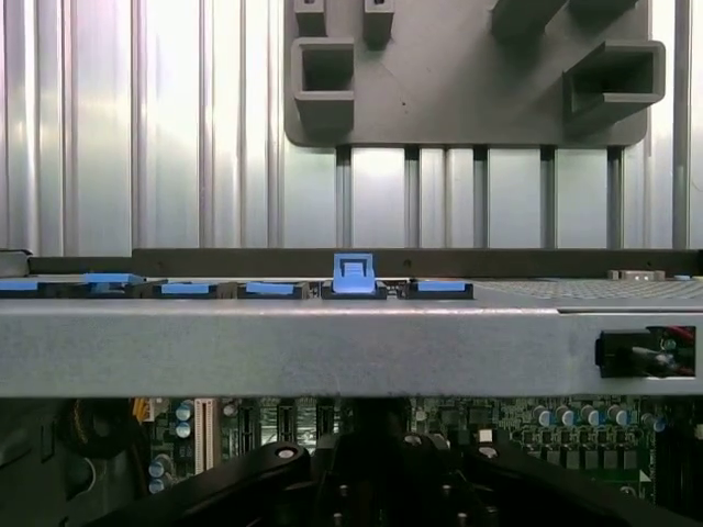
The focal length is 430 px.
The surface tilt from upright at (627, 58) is 15°.
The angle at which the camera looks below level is 88°.
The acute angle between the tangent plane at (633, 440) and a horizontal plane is 1°.
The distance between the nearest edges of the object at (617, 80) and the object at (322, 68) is 12 centimetres.
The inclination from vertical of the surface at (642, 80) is 11°.
